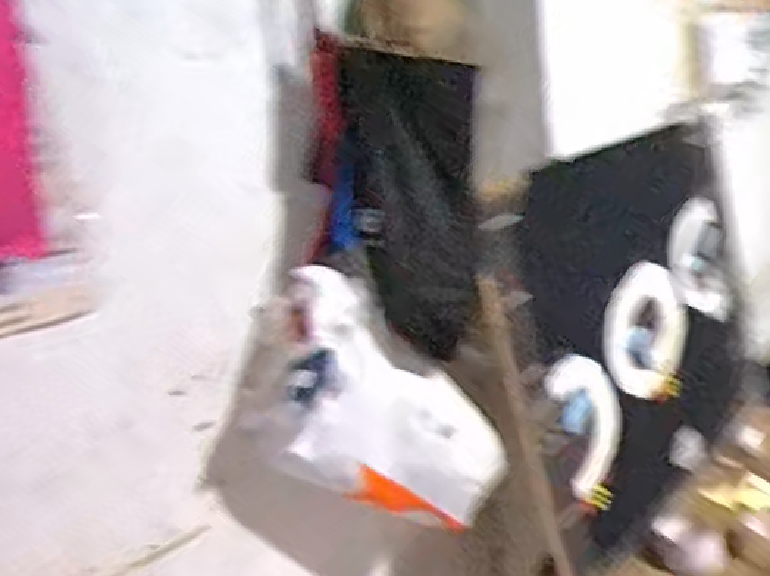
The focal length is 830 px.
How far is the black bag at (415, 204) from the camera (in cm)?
97.6
